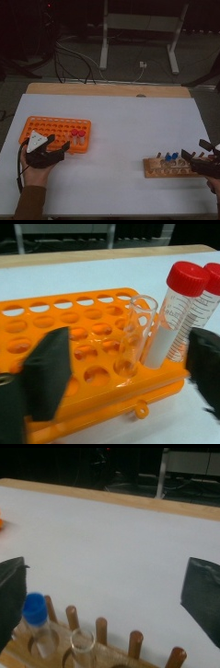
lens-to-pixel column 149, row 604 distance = 26.8 cm
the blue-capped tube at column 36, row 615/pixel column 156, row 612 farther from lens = pixel column 156, row 612
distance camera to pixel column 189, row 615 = 25.6 cm
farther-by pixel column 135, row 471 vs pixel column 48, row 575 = 138.3 cm
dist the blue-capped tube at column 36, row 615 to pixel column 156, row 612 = 18.0 cm
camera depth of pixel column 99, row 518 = 42.8 cm
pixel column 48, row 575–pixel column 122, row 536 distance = 15.5 cm
